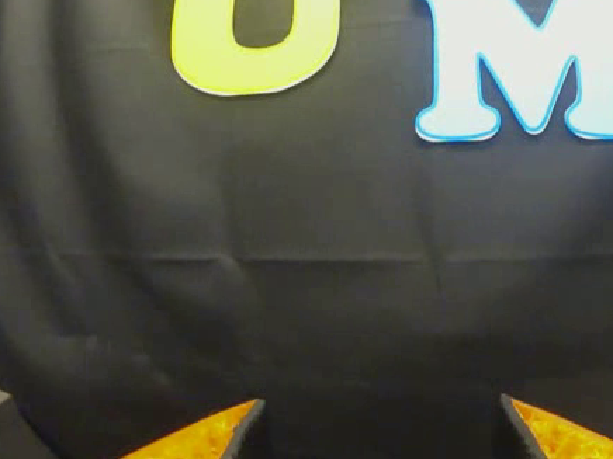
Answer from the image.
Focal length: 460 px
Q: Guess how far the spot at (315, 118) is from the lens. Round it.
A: About 0.65 metres
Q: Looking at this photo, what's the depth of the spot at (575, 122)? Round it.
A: About 0.54 metres
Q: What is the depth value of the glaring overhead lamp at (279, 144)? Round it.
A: I can't answer that: there isn't a glaring overhead lamp in the photo.
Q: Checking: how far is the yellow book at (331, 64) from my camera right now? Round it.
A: The camera can't see the yellow book from here.
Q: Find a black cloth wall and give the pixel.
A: (378, 265)
